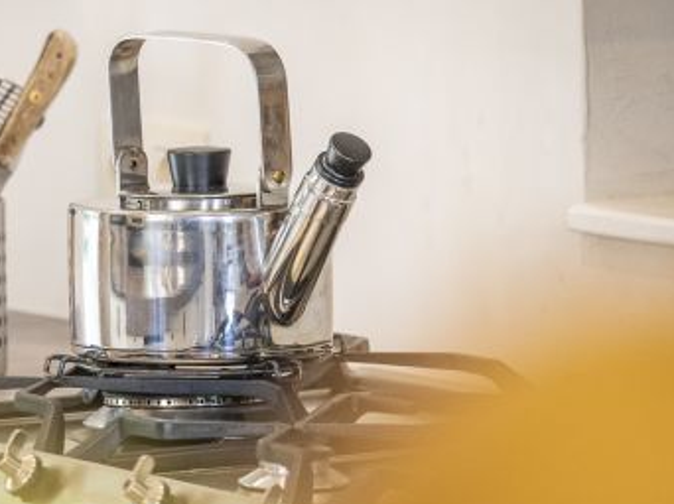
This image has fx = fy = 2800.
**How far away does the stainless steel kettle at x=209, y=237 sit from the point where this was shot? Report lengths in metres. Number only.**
1.78

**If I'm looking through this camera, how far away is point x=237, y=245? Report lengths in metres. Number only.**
1.78

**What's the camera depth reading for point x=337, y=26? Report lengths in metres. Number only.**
2.17

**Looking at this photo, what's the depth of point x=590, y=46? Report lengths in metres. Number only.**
1.95

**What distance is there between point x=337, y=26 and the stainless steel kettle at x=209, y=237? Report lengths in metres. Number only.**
0.45

